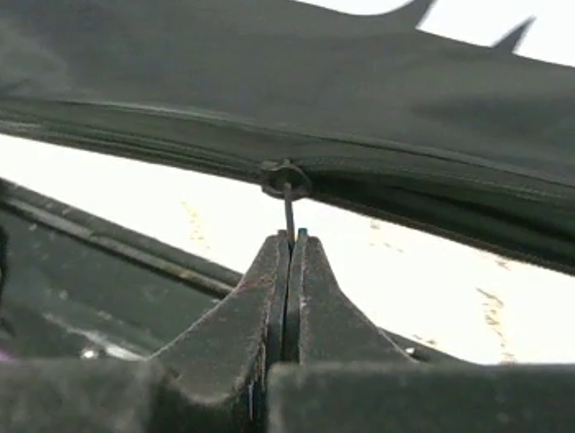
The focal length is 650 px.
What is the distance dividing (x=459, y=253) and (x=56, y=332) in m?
0.293

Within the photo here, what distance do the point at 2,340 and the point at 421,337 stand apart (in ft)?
1.055

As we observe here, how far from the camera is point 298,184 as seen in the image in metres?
0.159

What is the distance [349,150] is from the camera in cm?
15.8

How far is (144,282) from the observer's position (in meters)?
0.422

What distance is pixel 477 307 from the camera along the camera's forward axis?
32.3 cm

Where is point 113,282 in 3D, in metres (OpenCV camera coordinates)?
(-0.114, 0.043, 0.434)

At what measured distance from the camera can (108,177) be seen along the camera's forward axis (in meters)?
0.409

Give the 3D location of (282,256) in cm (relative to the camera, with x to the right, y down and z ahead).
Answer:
(-0.1, 0.8, 13.1)

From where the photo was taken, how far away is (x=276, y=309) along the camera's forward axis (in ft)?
0.331

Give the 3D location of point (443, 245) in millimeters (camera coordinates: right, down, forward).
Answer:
(78, 14, 321)

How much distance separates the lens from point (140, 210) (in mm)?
404

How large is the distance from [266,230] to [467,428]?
13.19 inches

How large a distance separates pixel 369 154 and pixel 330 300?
61mm

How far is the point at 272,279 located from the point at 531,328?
236 mm

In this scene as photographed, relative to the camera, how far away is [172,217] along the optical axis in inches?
15.53

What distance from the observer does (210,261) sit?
0.392m
